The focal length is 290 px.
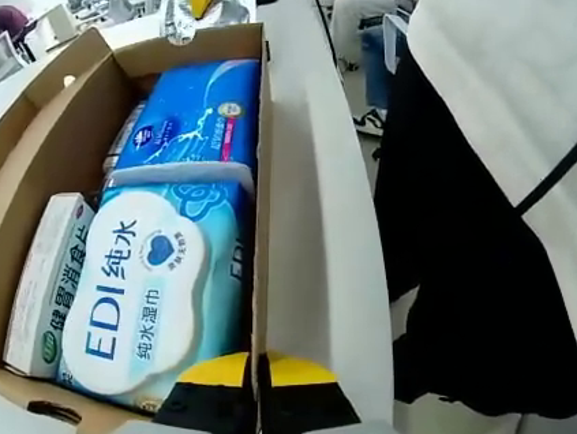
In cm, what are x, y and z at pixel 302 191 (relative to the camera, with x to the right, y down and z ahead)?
(1.1, -2.0, 22.8)

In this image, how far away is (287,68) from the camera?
33.0 centimetres

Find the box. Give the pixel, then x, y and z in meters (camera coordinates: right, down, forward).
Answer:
(4,224), at (-0.166, 0.002, 0.109)

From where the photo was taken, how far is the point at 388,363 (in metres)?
0.160

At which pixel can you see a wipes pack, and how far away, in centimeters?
(152, 292), 12.2 centimeters

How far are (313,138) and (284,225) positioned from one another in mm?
96

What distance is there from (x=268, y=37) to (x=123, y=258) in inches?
15.91

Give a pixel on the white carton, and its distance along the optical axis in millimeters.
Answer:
(48, 285), 117 millimeters

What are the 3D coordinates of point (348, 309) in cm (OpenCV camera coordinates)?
(4.0, 5.9, 18.0)

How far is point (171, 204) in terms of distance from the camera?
15.0 cm

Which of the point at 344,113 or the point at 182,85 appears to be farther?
the point at 344,113

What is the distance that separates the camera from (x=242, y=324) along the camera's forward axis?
5.70 inches

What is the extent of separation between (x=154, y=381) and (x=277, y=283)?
104 mm

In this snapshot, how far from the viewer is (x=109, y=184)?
17.0 centimetres

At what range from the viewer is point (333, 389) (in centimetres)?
7.9

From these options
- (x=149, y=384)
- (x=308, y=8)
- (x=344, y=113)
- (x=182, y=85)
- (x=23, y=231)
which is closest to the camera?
(x=149, y=384)

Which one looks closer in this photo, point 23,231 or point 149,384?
point 149,384

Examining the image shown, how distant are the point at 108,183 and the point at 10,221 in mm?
76

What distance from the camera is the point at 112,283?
123mm

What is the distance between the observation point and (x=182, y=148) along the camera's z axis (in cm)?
17.3
